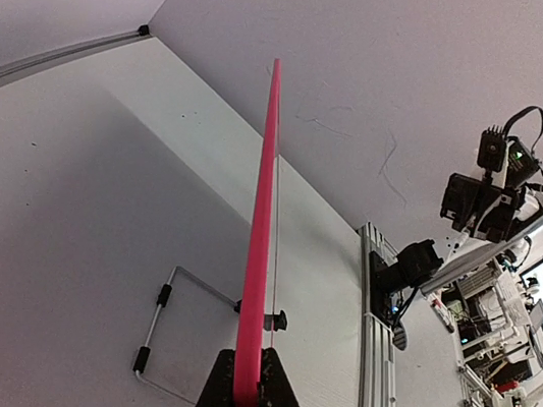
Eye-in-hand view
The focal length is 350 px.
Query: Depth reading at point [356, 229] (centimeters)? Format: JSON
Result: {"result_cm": 90.5}
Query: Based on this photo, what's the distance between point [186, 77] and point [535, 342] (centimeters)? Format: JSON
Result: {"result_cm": 296.3}
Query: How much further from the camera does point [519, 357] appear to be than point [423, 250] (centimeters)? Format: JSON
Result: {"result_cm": 155.3}
